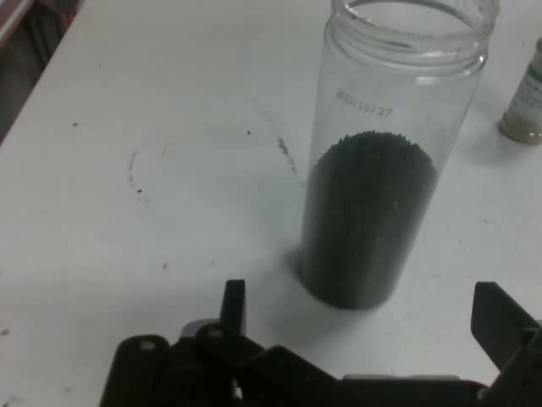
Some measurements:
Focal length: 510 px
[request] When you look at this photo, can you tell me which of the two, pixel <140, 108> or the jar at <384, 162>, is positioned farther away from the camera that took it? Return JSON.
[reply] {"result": "pixel <140, 108>"}
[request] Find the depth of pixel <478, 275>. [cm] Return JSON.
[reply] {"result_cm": 32.6}
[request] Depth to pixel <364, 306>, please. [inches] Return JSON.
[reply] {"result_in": 12.0}
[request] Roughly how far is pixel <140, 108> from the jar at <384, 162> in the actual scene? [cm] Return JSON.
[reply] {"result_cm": 27.1}
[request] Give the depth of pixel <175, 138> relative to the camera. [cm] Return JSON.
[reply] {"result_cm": 40.4}
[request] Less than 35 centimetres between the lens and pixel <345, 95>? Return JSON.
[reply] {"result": true}
